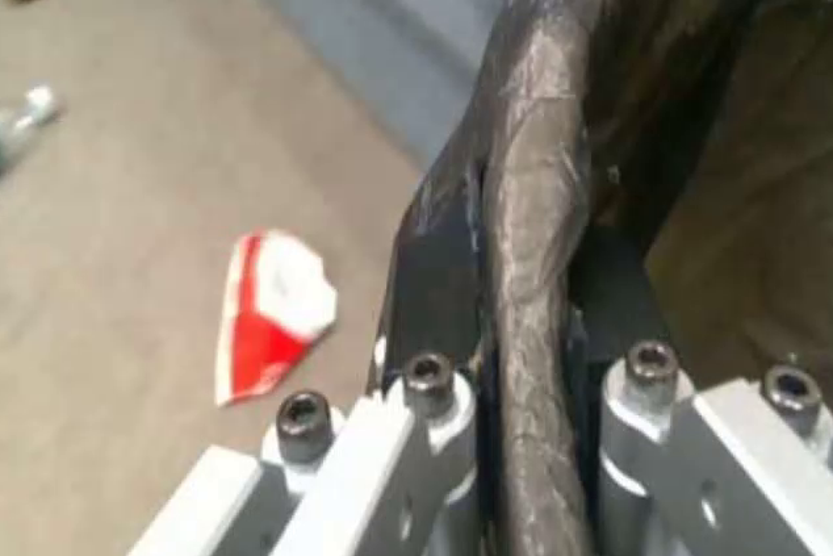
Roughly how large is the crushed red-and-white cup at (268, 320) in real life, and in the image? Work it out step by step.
Physical size ≈ 10.7 cm
Opposite edges: (222, 314), (328, 328)
Size in pixels = √((328 - 222)² + (328 - 314)²) = 107 px
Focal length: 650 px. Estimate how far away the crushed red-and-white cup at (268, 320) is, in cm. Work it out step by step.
Depth = focal length × physical size / size in pixels = 650 × 10.7 / 107 = 65.0 cm
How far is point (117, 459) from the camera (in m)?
0.561
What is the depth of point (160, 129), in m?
0.836
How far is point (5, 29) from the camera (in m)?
0.987
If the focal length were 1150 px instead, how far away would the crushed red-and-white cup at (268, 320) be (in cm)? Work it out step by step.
Depth = focal length × physical size / size in pixels = 1150 × 10.7 / 107 = 115.0 cm
